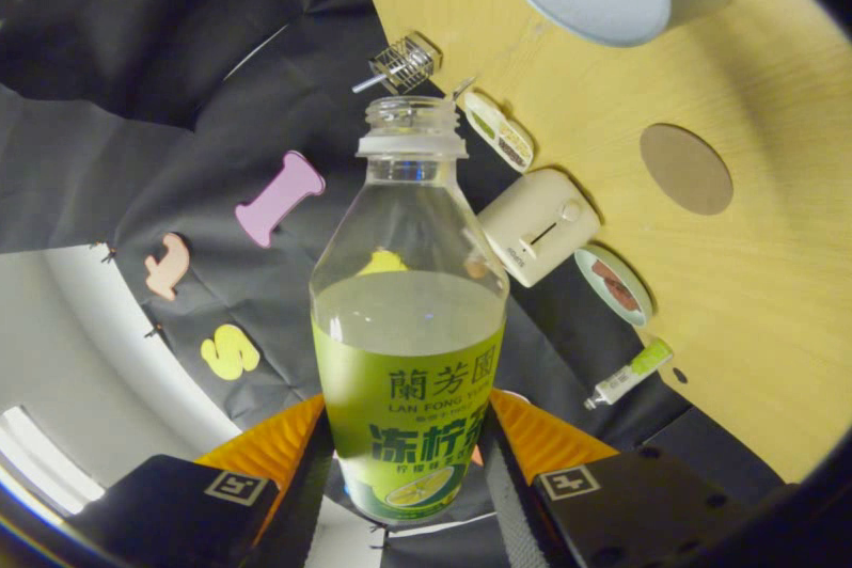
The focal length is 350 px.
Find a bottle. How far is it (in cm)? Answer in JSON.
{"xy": [406, 283], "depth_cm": 8.4}
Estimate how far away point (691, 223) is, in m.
0.305
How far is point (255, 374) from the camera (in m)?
0.974
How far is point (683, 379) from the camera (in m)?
0.586
